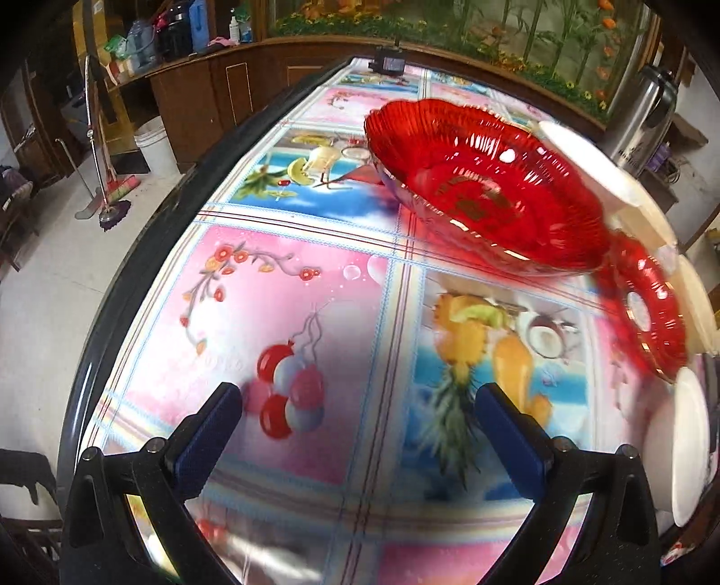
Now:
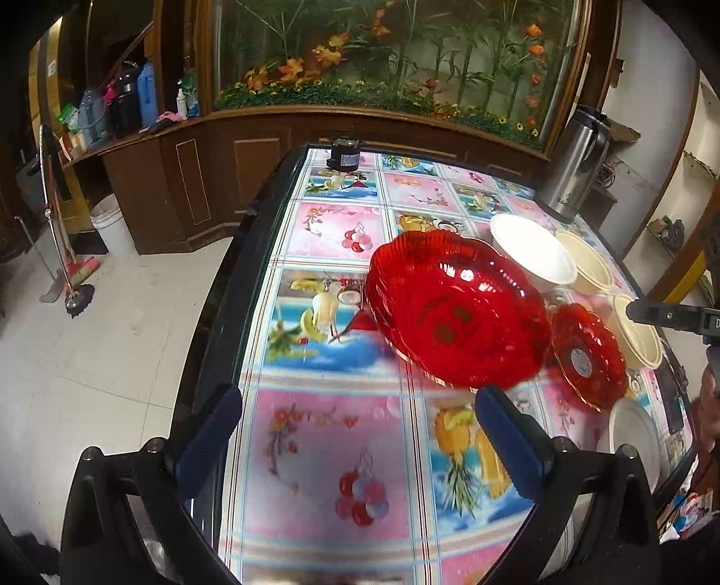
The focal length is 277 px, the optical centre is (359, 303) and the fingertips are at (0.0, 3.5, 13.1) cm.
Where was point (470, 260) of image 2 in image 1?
[513, 141]
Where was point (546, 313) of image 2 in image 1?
[604, 224]
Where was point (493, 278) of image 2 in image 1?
[541, 169]
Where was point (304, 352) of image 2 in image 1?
[280, 192]
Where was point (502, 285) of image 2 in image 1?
[552, 178]
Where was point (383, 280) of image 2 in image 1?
[391, 131]
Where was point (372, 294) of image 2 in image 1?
[377, 143]
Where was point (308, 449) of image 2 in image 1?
[237, 299]
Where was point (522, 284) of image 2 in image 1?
[578, 183]
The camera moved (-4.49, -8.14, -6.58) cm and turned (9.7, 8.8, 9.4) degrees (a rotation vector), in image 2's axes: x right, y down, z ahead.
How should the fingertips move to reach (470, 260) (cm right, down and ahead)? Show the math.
Same point in image 1: (513, 141)
Lens distortion: too large to triangulate
Estimated depth ≈ 31.1 cm
Right of the camera ≈ 13.3 cm
Down from the camera ≈ -5.1 cm
From the fingertips = (right, down, depth) − fingertips = (13.3, -5.1, 31.1) − (0.0, 3.5, 13.1) = (13.3, -8.6, 18.0) cm
Would closing now pinch that exact spot? no
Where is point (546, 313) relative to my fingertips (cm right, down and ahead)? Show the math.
Same point in image 1: (604, 224)
Lens distortion: too large to triangulate
Estimated depth ≈ 25.0 cm
Right of the camera ≈ 20.2 cm
Down from the camera ≈ 1.1 cm
From the fingertips = (right, down, depth) − fingertips = (20.2, 1.1, 25.0) − (0.0, 3.5, 13.1) = (20.2, -2.4, 11.9) cm
Would closing now pinch that exact spot? no
